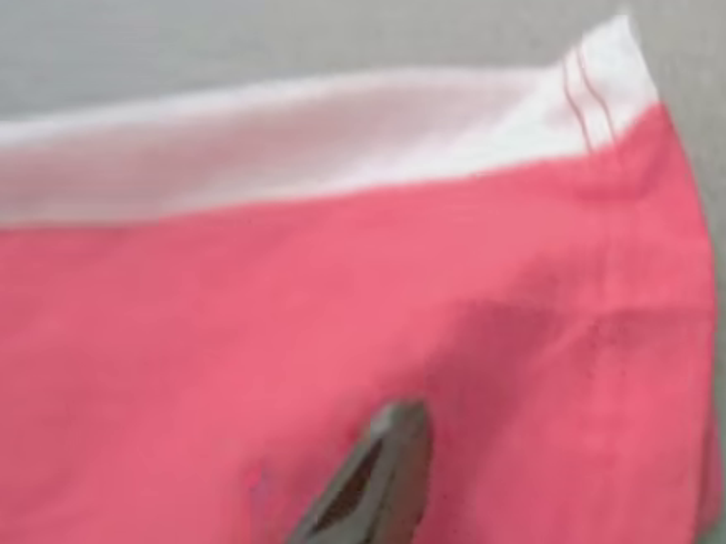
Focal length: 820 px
Q1. the depth at point (123, 197)?
A1. Around 7.1 inches

Q2. Can you tell me whether point (234, 495) or point (510, 161) is closer to the camera?
A2. Point (234, 495)

Q3. What distance is point (303, 202) from the camera at?
A3. Around 6.7 inches

Q4. please estimate depth for point (215, 448)
A4. Around 5.0 inches

Q5. distance camera point (136, 116)
A5. Around 7.1 inches

Q6. How far apart are point (303, 202) and point (268, 468) in real space, point to point?
A6. Around 2.6 inches

